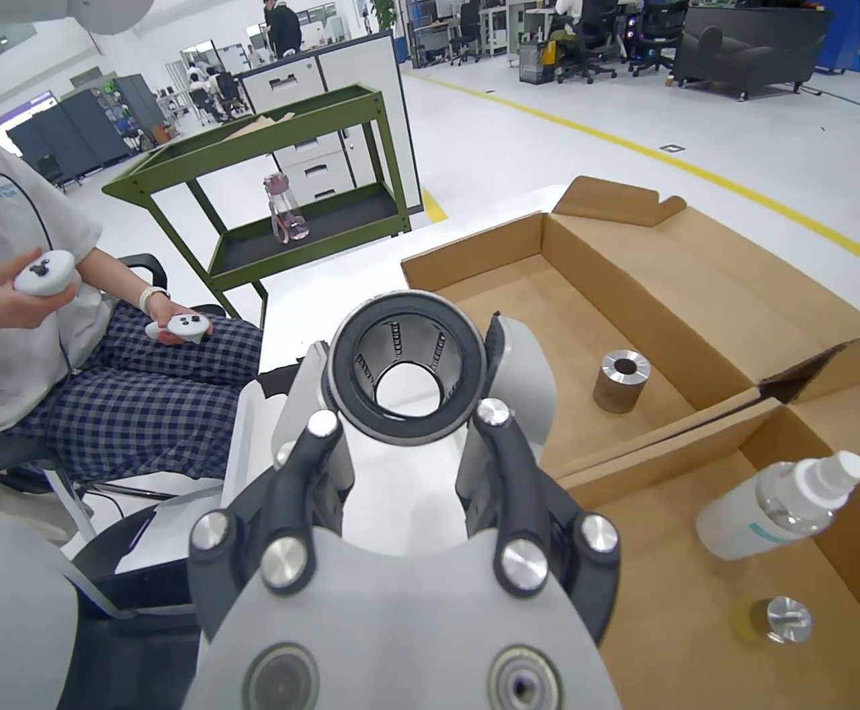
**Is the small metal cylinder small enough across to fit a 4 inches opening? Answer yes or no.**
yes

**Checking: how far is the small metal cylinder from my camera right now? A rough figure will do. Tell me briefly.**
About 10 inches.

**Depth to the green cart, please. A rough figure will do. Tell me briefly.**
I'd say 30 inches.

